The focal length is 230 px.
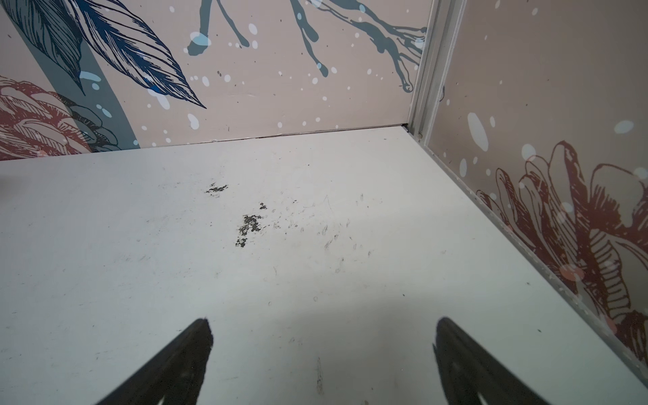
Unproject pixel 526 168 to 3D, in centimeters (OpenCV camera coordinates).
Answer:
(24.9, -3.5, 27.8)

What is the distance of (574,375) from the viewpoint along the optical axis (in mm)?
159

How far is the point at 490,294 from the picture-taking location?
0.203m

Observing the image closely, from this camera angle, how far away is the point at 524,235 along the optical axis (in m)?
0.294

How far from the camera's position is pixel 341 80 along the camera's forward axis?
43.5 centimetres

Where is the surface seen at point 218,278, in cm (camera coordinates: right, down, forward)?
(-10.0, 7.2, 21.8)

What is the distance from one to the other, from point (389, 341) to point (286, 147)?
0.317m

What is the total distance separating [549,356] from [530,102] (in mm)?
246

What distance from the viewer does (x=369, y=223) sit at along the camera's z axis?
268 millimetres

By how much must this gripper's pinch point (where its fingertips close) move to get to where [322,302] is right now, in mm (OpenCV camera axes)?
(1, 35, 106)

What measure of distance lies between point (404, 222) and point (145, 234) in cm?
30.0

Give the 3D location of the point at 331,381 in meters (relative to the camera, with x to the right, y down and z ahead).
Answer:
(0.006, 0.120, 0.159)

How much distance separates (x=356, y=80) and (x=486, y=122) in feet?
0.759

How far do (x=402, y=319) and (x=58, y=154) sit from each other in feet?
2.115

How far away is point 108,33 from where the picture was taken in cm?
35.2

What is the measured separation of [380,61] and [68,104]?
0.556 m

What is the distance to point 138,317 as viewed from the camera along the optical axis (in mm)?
193

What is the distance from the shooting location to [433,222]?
0.266 m

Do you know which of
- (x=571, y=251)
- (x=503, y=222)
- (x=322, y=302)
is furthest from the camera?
(x=503, y=222)

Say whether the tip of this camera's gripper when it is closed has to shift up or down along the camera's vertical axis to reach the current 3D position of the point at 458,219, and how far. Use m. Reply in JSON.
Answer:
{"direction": "up", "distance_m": 0.027}

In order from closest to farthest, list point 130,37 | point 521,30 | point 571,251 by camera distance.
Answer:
point 571,251, point 521,30, point 130,37

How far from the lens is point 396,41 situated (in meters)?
0.409

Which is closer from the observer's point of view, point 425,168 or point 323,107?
point 425,168

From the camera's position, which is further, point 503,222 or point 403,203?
point 503,222

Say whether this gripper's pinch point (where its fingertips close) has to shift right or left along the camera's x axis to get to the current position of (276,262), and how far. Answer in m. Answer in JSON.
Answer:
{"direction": "left", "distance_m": 0.046}

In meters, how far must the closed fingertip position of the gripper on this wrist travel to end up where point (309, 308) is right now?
0.109

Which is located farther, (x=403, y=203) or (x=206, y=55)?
(x=206, y=55)
